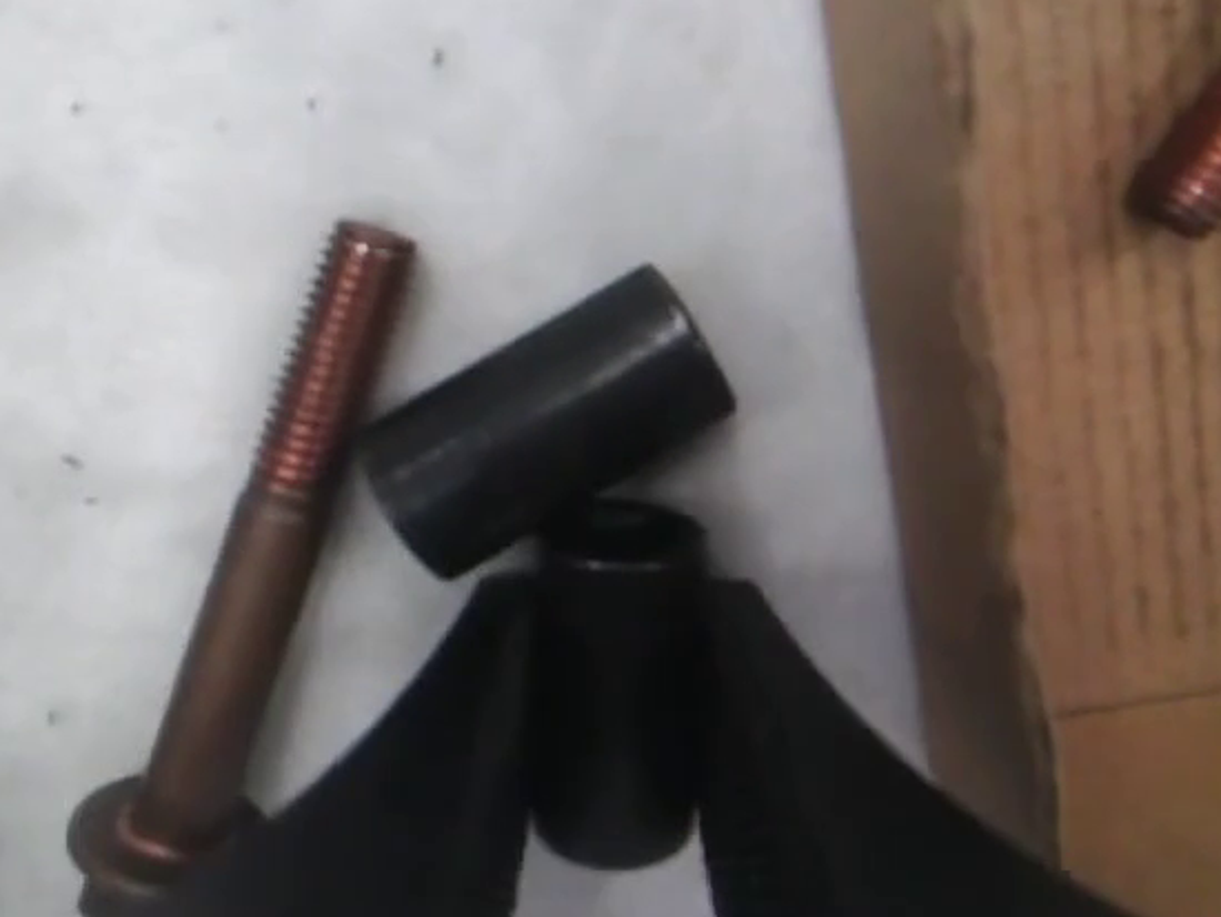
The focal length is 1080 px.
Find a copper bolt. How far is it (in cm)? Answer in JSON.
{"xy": [140, 831], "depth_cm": 11.3}
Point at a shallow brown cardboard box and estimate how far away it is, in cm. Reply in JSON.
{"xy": [1106, 391], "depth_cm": 12.6}
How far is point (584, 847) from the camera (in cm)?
10.9
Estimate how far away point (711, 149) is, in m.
0.117
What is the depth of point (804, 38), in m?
0.115
